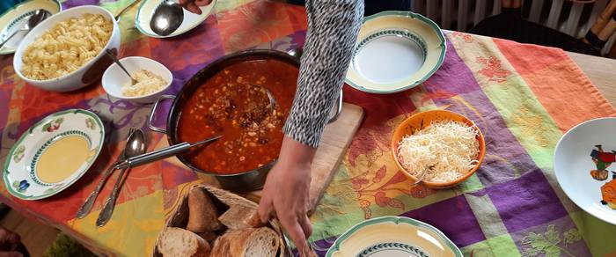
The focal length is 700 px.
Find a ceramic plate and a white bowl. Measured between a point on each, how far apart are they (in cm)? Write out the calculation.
Ceramic plate: pixel (395, 52), depth ≈ 140.4 cm
White bowl: pixel (84, 70), depth ≈ 152.3 cm
Difference across the image ≈ 66.3 cm
Depth difference = 152.3 - 140.4 = 11.9 cm
Distance = sqrt(difference across the image^2 + depth difference^2) = sqrt(66.3^2 + 11.9^2) = 67.4 cm
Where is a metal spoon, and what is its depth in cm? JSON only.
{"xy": [130, 151], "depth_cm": 140.5}
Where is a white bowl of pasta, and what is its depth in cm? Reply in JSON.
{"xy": [68, 49], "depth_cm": 156.8}
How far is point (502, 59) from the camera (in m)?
1.36
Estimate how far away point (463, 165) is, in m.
1.20
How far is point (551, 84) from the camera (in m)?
1.30
